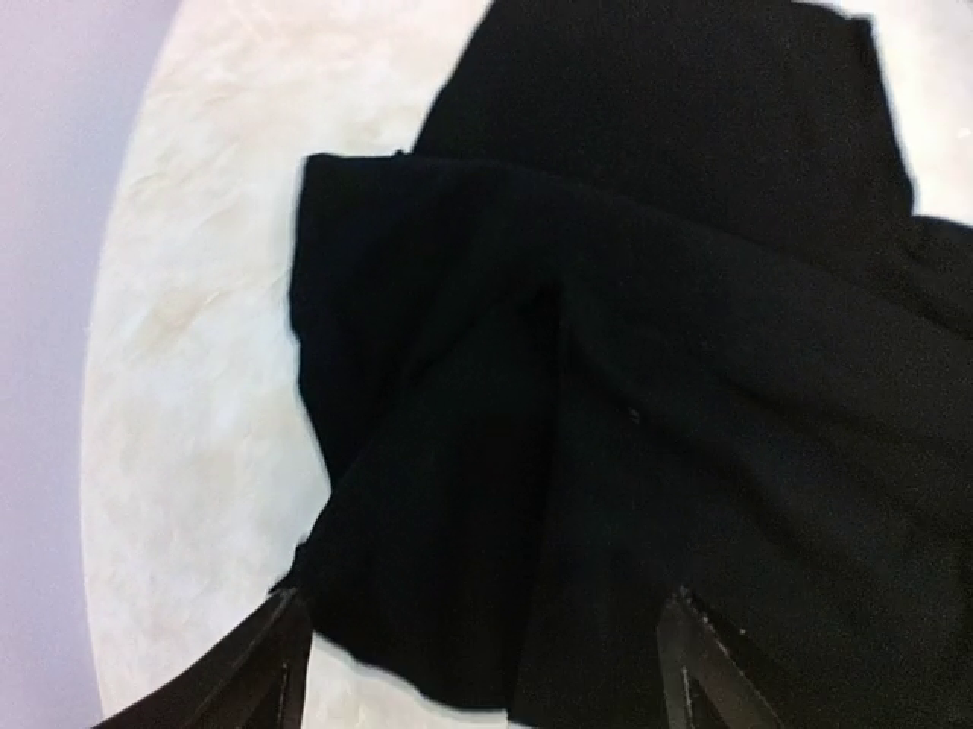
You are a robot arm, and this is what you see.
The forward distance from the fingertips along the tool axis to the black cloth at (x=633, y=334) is 10 centimeters.
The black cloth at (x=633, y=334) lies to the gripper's right.
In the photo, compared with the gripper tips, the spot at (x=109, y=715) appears lower.
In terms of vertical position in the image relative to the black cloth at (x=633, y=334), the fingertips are further down.
